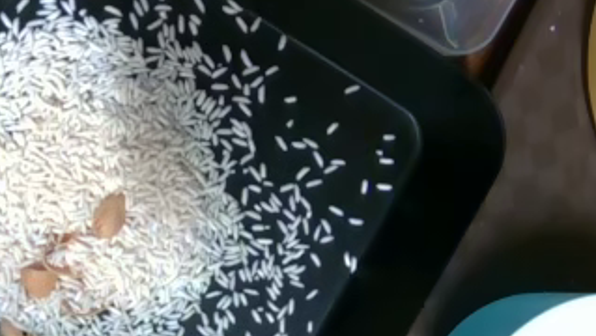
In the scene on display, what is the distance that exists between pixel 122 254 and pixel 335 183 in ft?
0.297

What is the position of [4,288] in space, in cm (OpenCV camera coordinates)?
(-11.0, 4.5, 21.2)

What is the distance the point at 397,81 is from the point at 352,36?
0.028 metres

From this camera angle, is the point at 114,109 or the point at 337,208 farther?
the point at 337,208

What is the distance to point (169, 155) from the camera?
0.750 ft

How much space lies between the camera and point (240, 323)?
244 mm

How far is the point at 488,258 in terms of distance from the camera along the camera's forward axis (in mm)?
277

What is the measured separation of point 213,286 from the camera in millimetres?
240

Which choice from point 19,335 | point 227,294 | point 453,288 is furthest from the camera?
point 453,288

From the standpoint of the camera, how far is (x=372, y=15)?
217mm

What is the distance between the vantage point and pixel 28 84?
0.699 feet

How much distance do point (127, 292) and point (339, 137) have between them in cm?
10.5

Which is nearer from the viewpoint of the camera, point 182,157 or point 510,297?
point 182,157

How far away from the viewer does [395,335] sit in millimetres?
225

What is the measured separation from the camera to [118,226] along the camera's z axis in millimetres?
223

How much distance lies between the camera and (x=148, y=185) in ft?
0.742

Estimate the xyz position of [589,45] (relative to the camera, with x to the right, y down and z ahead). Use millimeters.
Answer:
(120, -51, 281)

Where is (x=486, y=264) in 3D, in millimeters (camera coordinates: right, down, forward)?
(79, 42, 277)

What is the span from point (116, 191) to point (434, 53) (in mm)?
124

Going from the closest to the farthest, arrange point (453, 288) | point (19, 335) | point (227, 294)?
point (19, 335), point (227, 294), point (453, 288)

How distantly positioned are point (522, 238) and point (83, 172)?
0.188 metres

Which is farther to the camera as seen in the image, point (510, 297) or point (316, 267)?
point (510, 297)

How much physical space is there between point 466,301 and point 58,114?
0.614 ft
